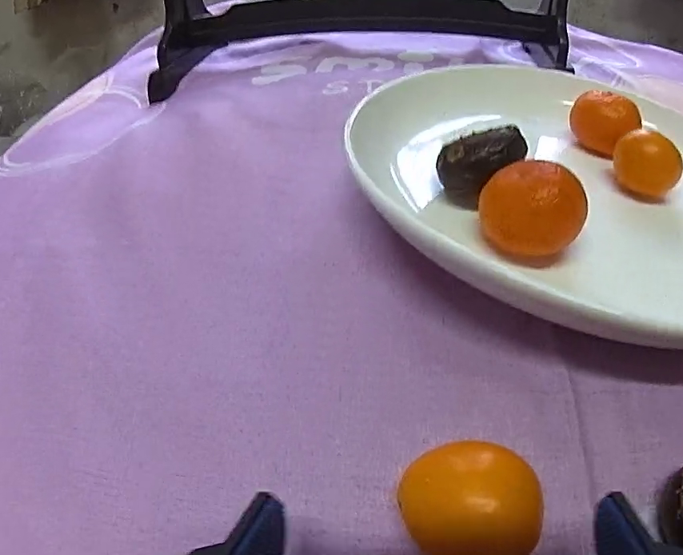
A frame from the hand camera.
The distance from the camera to the spot at pixel x=297, y=205 is 24.1 centimetres.
The direct distance between the spot at pixel x=525, y=296 and the spot at pixel x=509, y=537 works out to 7.4 centimetres.
Between the spot at pixel x=509, y=537 and the spot at pixel x=525, y=296, the one closer to the camera is the spot at pixel x=509, y=537.
The direct distance between the spot at pixel x=394, y=97 and the spot at pixel x=221, y=340 works out to 17.3 centimetres.
Seen from the camera, the spot at pixel x=221, y=340 lies at a depth of 18.2 centimetres.
